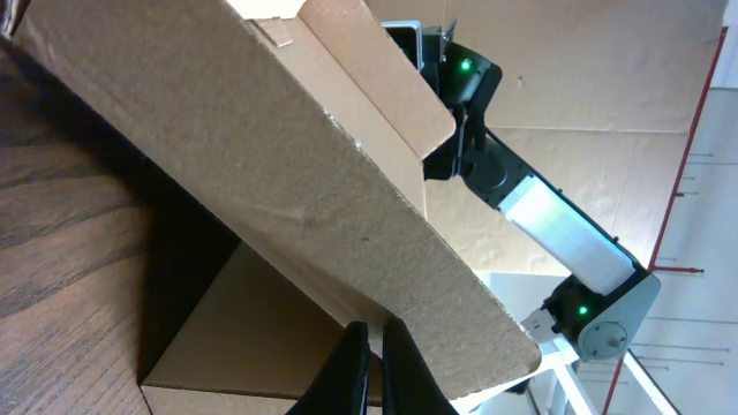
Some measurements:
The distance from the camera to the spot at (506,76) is 894 millimeters.
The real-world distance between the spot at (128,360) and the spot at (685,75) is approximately 1138 millimeters.
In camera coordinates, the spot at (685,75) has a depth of 850 millimeters.
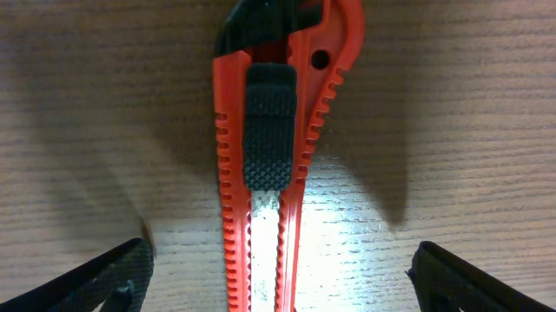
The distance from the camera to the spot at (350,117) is 89 millimeters.
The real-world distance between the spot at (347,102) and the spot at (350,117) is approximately 5 millimeters.
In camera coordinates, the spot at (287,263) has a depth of 96 millimeters.
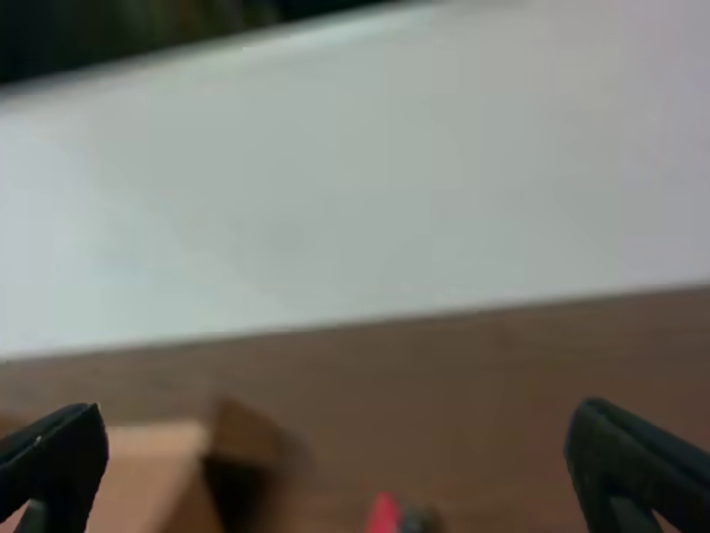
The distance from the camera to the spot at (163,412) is 528 millimeters.
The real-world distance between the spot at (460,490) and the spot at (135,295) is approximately 504 millimeters.
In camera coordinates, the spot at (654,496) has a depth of 74 millimeters.
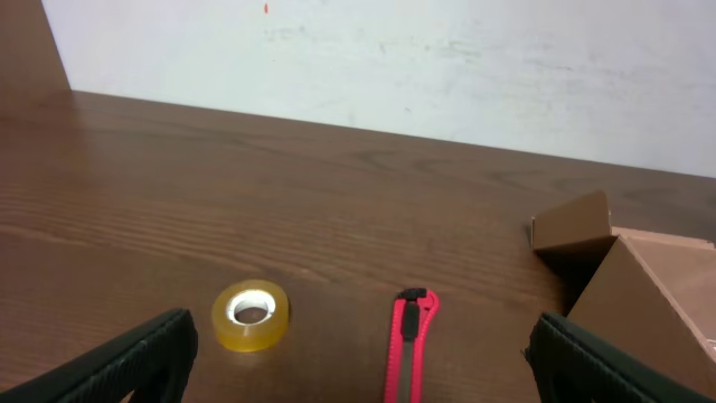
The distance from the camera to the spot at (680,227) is 460 millimeters.
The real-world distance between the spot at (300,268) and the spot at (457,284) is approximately 147 millimeters.
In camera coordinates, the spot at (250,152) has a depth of 515 millimeters.
